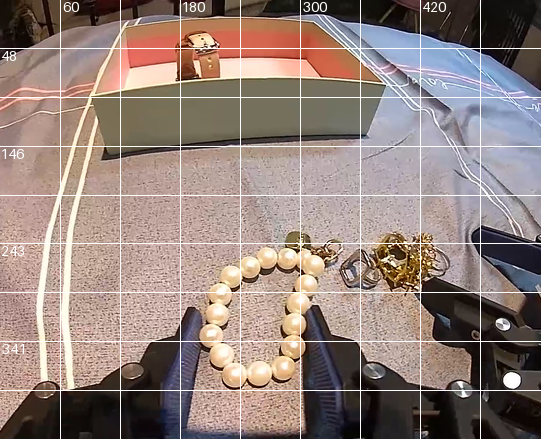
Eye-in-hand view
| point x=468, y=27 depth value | 74.6 in. |
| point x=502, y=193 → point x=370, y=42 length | 11.4 in. |
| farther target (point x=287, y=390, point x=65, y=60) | Point x=65, y=60. |
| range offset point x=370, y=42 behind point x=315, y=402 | 10.8 in. |
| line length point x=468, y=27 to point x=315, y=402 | 122.3 in. |
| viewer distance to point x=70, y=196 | 6.0 in. |
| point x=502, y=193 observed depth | 8.3 in. |
